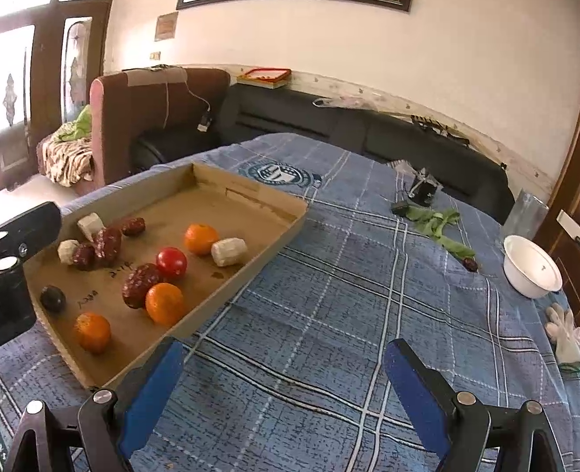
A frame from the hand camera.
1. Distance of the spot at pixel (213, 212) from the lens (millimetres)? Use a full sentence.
Seen from the camera, the spot at pixel (213, 212) lies at a depth of 347 mm.
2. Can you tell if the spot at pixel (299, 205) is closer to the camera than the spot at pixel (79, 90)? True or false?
true
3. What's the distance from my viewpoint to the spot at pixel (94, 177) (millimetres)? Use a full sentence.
The camera is separated from the spot at pixel (94, 177) by 1341 mm.
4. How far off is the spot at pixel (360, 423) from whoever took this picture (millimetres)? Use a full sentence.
The spot at pixel (360, 423) lies at roughly 156 mm from the camera.
